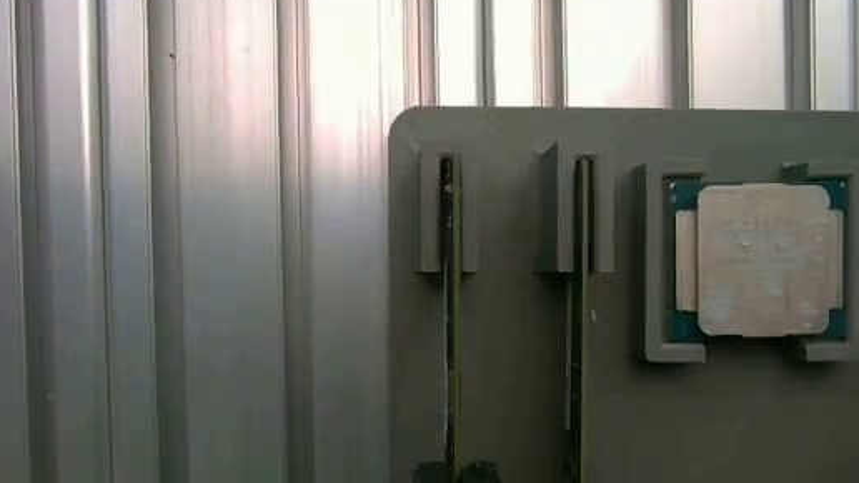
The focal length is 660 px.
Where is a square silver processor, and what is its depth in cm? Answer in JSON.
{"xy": [768, 237], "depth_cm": 18.3}
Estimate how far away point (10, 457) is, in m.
0.198
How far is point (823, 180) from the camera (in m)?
0.187
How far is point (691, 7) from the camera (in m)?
0.204
